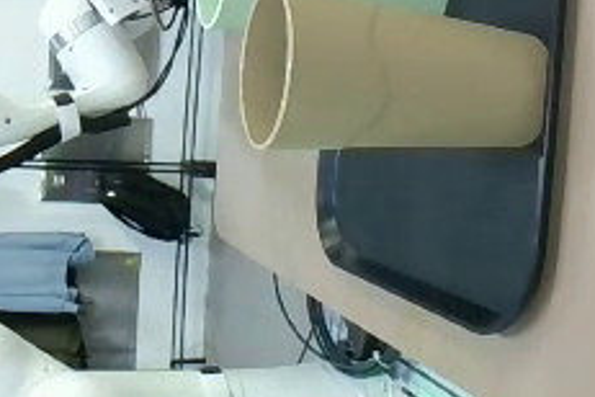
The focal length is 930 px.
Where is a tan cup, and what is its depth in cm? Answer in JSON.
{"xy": [338, 73], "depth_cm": 43.9}
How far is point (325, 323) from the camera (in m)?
1.101
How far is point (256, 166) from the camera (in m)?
1.030
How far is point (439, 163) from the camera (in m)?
0.619
